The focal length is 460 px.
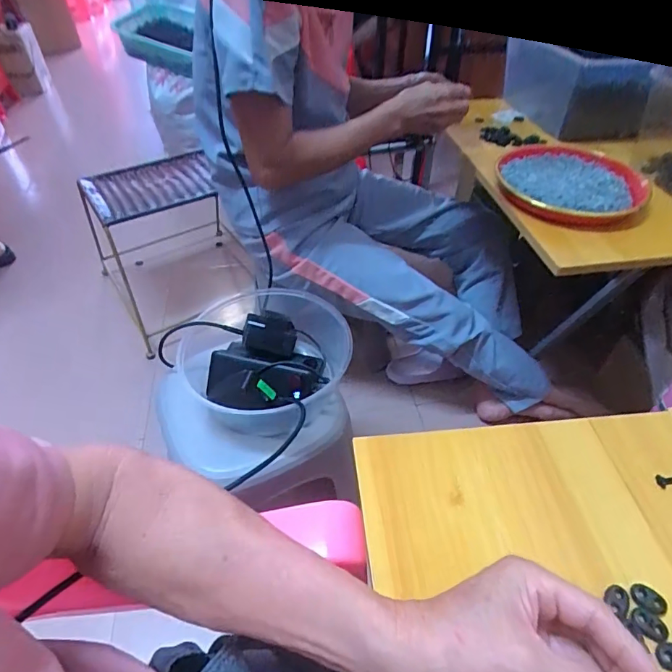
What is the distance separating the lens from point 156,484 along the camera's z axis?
316mm

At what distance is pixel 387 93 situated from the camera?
0.863m

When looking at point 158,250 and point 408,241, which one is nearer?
point 408,241

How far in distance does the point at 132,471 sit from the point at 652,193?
0.765m

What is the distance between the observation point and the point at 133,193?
1144 mm

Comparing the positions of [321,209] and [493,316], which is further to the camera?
[493,316]

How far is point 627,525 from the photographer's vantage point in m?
0.366

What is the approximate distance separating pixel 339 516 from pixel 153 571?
0.447ft

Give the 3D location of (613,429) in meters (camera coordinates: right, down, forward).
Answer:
(0.247, 0.083, 0.409)

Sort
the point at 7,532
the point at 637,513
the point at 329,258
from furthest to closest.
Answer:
the point at 329,258
the point at 637,513
the point at 7,532

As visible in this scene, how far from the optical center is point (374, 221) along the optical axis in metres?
0.963

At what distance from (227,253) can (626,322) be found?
1085 millimetres

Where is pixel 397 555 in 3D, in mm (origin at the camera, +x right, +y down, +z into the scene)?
(45, 161, 337)

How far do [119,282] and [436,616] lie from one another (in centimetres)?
132.8

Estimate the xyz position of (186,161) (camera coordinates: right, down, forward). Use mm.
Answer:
(-392, -459, 1209)

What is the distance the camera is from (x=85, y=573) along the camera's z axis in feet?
1.071

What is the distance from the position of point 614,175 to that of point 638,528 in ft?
1.954

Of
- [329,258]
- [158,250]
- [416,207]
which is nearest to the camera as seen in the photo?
[329,258]

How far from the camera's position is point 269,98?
1.982ft

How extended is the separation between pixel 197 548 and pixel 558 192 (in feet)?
2.221

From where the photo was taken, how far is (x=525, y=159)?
2.578ft

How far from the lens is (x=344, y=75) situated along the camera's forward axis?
3.525ft

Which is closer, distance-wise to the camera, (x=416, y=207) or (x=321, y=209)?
(x=321, y=209)
